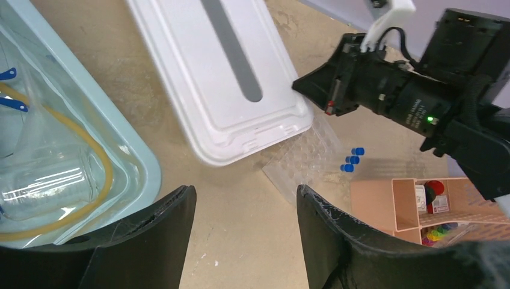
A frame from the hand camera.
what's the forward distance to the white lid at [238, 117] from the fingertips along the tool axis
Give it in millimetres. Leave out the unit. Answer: 170
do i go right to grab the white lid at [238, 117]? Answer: no
